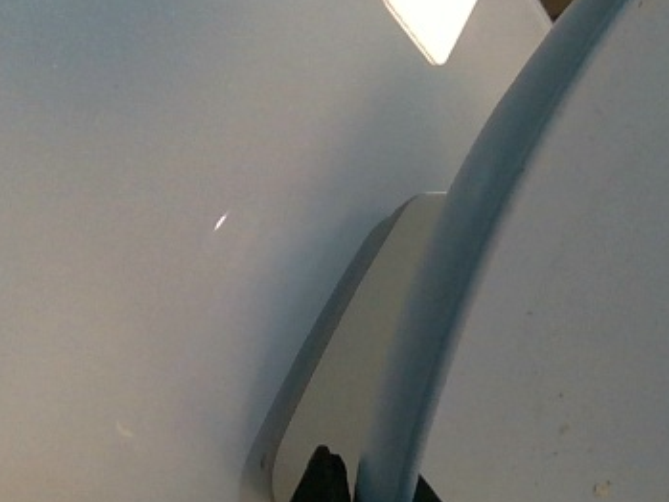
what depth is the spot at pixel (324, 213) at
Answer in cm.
49.8 centimetres
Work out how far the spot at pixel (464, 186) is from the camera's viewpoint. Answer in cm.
9.0 centimetres
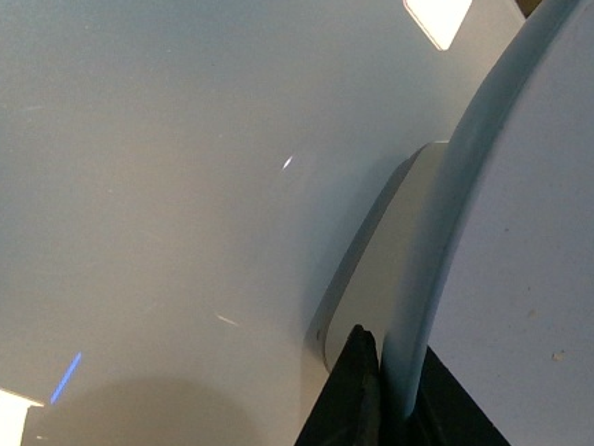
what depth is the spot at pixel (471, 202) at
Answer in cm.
8.0 centimetres
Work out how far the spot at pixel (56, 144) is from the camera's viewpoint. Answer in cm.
35.2 centimetres
